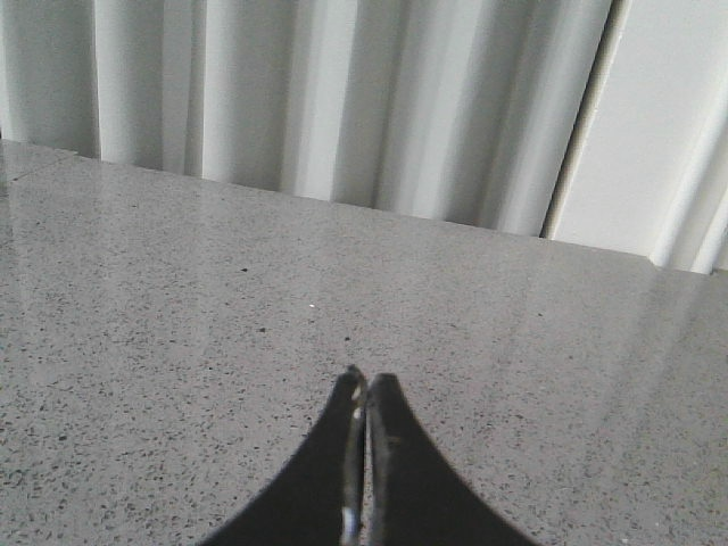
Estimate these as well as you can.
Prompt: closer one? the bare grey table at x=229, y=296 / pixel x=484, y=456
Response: pixel x=484, y=456

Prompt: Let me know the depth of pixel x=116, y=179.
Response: 61.4 centimetres

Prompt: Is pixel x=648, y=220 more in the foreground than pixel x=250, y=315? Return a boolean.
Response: false

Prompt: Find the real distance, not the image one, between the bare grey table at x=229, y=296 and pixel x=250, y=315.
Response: 3.2 centimetres

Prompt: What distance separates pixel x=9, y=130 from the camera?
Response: 67.6 centimetres

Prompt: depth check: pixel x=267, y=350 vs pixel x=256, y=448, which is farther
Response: pixel x=267, y=350

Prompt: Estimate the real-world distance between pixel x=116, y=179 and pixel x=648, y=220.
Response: 59.0 centimetres

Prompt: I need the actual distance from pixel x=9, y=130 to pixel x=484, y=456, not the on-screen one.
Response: 67.1 centimetres

